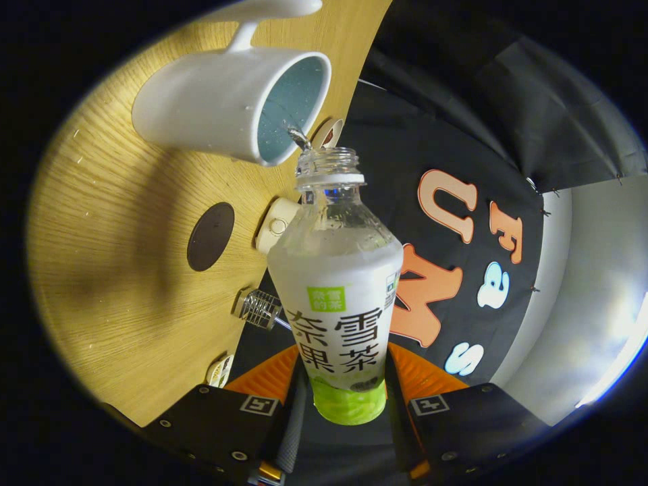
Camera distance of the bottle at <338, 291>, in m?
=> 0.076 m
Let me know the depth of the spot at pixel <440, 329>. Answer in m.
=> 0.675 m
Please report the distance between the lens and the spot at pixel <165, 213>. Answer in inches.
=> 5.1 in
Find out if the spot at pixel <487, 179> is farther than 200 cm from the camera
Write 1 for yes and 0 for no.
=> 0
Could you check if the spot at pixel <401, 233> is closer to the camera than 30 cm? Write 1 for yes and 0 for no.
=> 0
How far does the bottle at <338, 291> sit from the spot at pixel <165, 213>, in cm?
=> 13.8 cm
